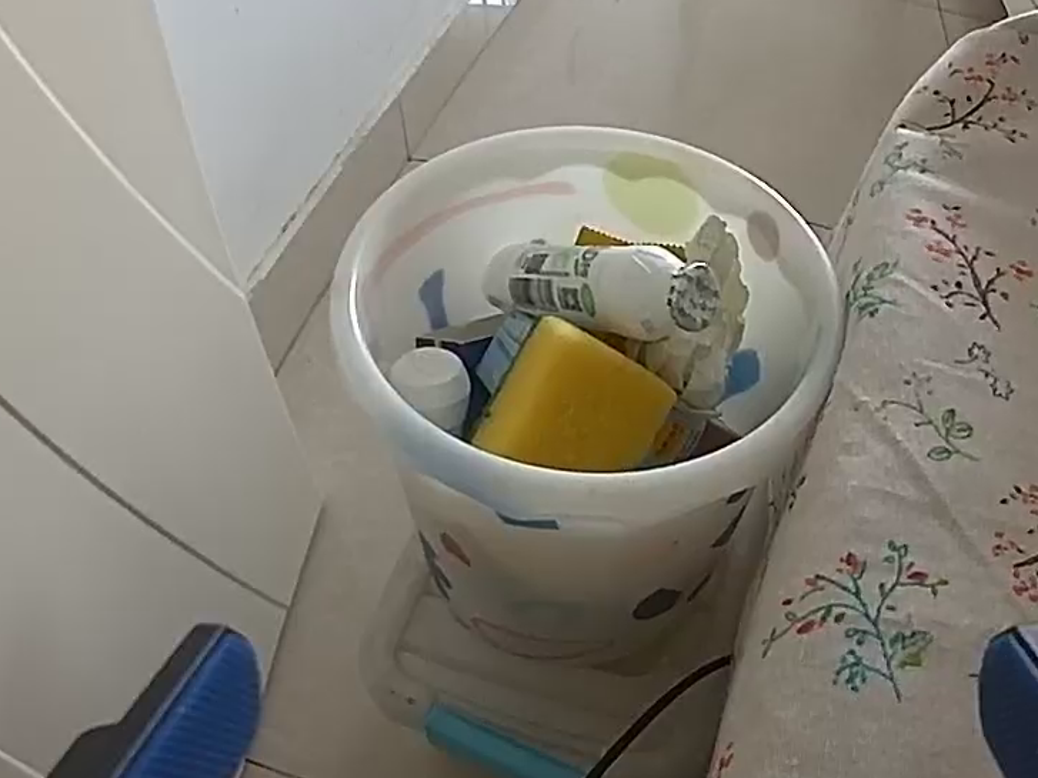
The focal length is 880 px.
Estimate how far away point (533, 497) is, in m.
0.262
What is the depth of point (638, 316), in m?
0.333
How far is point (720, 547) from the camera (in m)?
0.370
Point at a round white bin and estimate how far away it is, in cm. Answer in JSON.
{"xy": [553, 564], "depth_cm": 32.0}
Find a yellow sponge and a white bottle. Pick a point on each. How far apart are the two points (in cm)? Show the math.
Yellow sponge: pixel (577, 403), depth ≈ 32.5 cm
White bottle: pixel (640, 293), depth ≈ 33.0 cm
Difference across the image ≈ 4.7 cm
Depth difference = 33.0 − 32.5 = 0.5 cm
Distance = √(difference across the image² + depth difference²) = √(4.7² + 0.5²) = 4.7 cm
